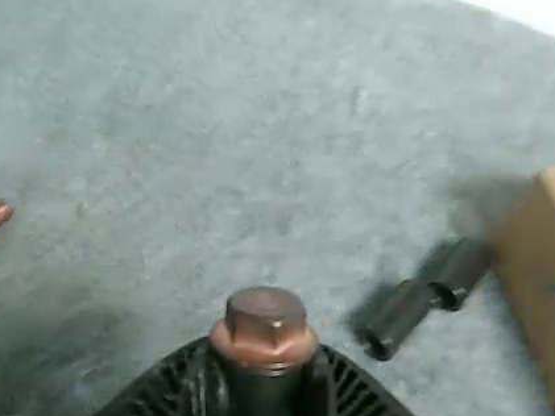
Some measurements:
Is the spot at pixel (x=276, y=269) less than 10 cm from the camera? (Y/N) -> N
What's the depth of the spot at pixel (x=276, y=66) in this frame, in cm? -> It's about 35.0 cm away.
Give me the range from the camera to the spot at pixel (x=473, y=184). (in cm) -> Roughly 32.3 cm from the viewpoint.
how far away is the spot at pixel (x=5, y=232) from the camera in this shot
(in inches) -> Estimated at 9.3 in.
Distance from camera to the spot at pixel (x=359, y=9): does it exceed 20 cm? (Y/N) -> Y
